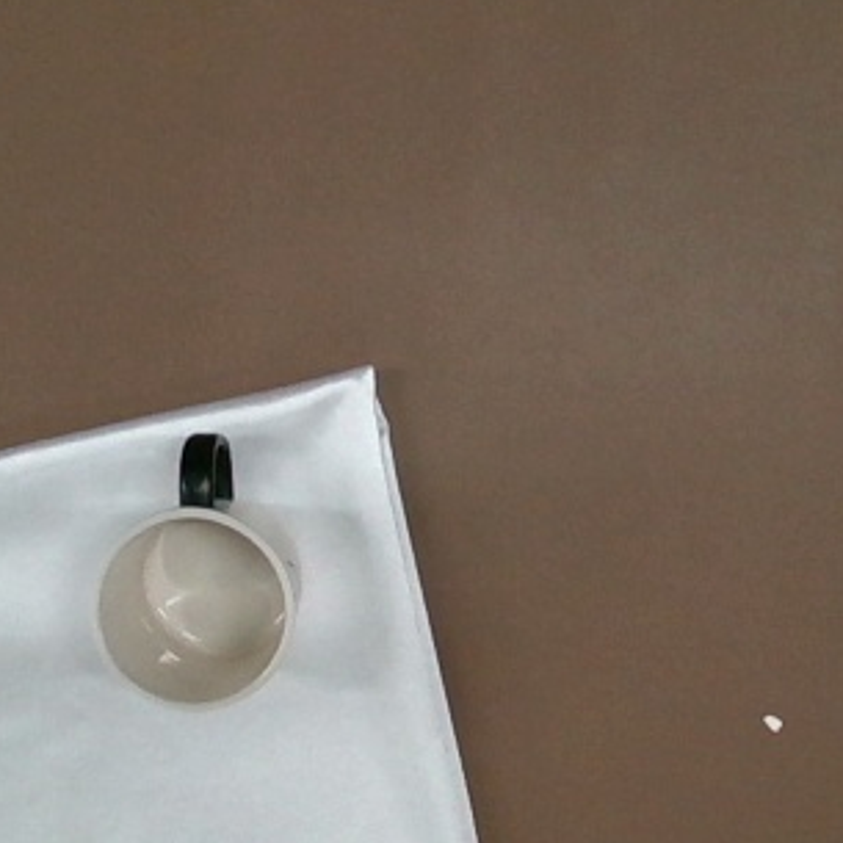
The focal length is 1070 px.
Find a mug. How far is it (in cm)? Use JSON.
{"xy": [197, 601], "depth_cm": 57.5}
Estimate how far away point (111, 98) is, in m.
0.555
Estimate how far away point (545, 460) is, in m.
0.572
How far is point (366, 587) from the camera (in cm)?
57.3
